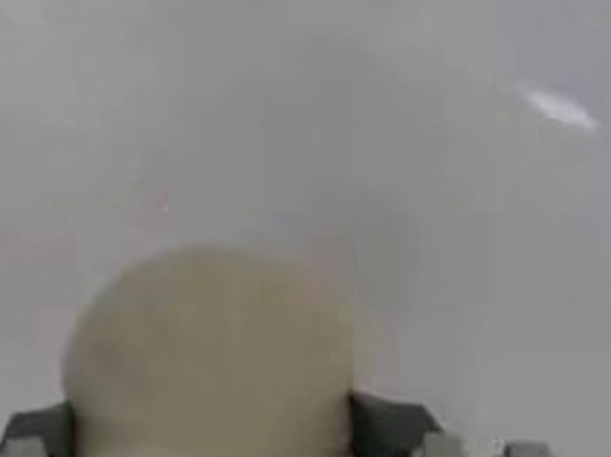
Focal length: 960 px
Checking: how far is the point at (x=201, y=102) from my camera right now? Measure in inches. around 11.3 in
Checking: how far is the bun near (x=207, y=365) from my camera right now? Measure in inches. around 8.8 in
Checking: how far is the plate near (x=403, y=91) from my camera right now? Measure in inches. around 12.0 in
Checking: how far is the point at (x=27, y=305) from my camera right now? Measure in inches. around 10.9 in
